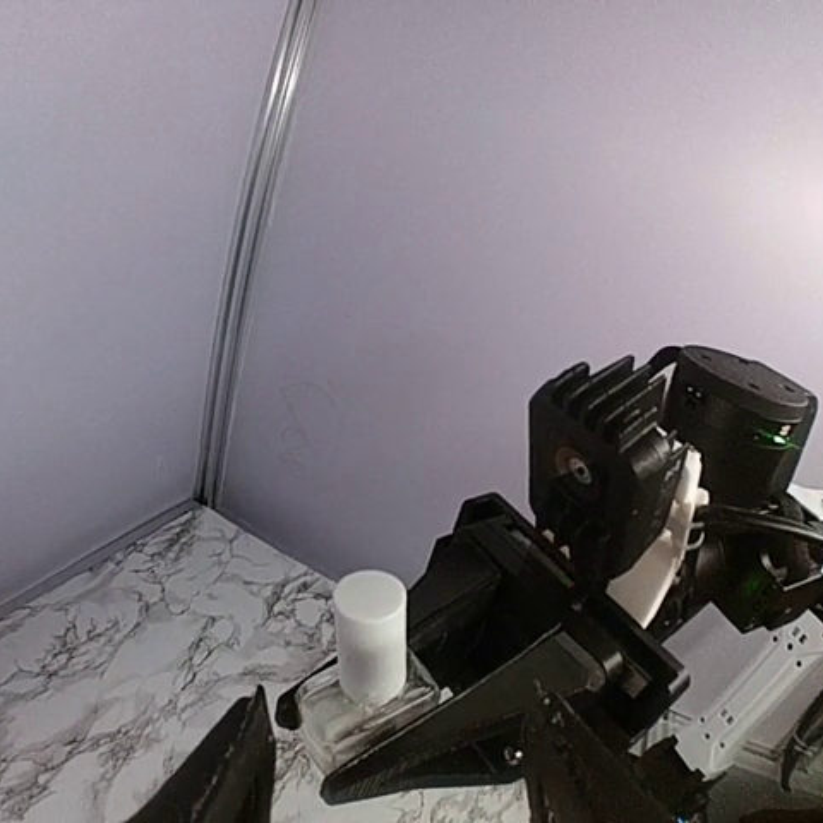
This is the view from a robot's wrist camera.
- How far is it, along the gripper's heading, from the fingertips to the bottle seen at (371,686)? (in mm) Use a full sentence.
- To be level with the bottle seen at (371,686), the gripper must still advance 28 mm.
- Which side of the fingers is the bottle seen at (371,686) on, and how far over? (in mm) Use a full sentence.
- The lateral move that lines the hand up with the bottle seen at (371,686) is 6 mm left.
